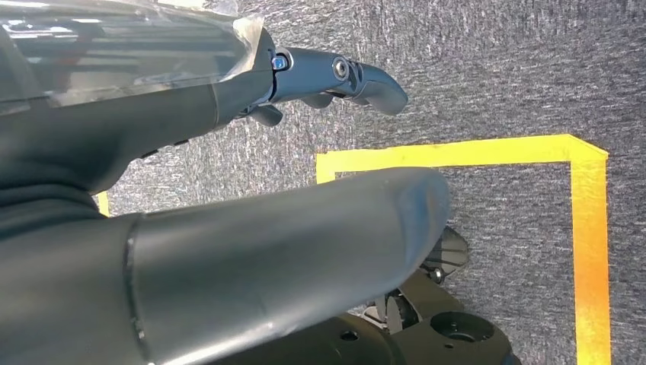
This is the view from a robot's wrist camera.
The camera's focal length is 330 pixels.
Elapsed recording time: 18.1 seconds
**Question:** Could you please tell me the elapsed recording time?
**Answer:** 18.1 seconds

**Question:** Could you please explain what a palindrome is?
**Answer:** A palindrome is a word or phrase that reads the same forwards and backwards.

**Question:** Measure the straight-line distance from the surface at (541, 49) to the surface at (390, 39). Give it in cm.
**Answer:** 22.8

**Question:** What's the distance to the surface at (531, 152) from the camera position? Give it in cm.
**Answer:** 49.6

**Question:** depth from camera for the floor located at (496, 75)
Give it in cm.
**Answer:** 50.5

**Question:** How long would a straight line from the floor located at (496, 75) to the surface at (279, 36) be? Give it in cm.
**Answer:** 39.4

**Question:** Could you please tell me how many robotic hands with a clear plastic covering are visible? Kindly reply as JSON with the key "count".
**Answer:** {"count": 1}

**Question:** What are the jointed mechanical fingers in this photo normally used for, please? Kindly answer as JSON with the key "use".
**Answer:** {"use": "gripping and handling objects"}

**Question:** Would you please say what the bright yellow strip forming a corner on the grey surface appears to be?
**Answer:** Yellow tape

